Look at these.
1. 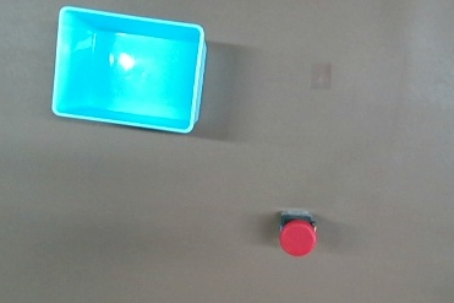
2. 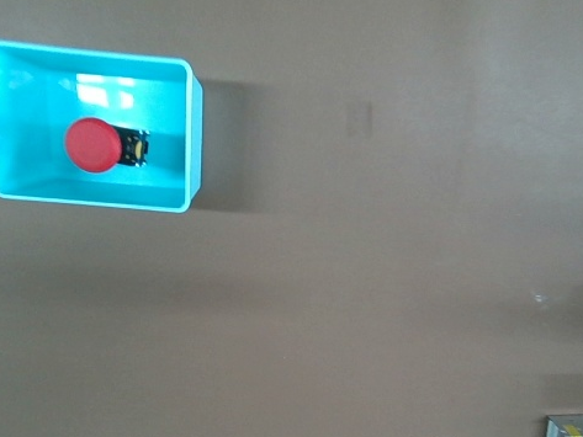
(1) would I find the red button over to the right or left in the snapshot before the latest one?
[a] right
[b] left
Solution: a
